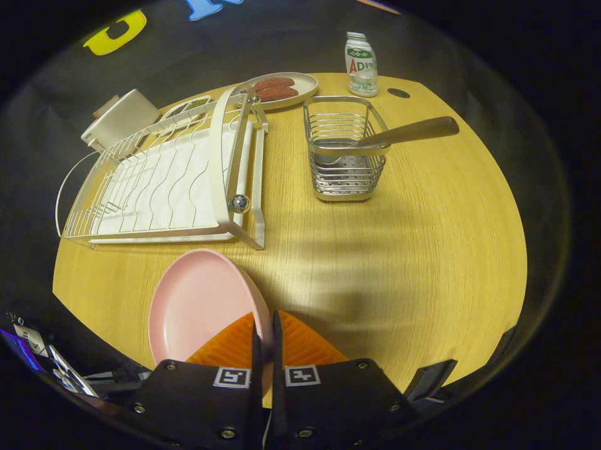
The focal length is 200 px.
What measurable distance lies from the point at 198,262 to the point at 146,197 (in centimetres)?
21.4

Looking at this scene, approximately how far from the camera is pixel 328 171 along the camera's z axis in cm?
20.9

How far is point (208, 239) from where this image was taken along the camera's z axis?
209 mm

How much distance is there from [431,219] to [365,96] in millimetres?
315

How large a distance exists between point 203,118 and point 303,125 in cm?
23.7

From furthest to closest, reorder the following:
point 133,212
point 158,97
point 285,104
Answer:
point 158,97 > point 285,104 > point 133,212

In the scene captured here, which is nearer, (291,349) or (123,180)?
(291,349)

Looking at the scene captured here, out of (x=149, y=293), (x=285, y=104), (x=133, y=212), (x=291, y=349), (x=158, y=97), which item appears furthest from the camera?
(x=158, y=97)

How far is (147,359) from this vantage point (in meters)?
0.15

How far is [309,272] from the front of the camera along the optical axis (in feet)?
0.65

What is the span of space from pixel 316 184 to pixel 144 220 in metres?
0.27

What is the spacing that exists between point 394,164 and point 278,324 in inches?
10.04

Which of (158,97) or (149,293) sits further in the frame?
(158,97)

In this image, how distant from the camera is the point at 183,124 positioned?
1.177 ft

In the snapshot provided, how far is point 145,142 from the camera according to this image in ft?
1.26

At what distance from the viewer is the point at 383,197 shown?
22.6 centimetres

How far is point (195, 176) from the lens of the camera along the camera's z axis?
28.0 cm

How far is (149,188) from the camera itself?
0.948 ft

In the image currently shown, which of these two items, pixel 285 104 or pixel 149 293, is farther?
pixel 285 104

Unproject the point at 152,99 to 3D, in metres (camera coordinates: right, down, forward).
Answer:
(-0.493, -0.538, 0.446)

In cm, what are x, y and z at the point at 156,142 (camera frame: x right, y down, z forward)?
(-33.5, -23.9, 36.6)

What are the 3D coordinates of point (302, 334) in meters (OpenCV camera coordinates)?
(0.004, 0.072, 0.103)

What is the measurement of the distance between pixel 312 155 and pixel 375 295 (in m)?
0.17
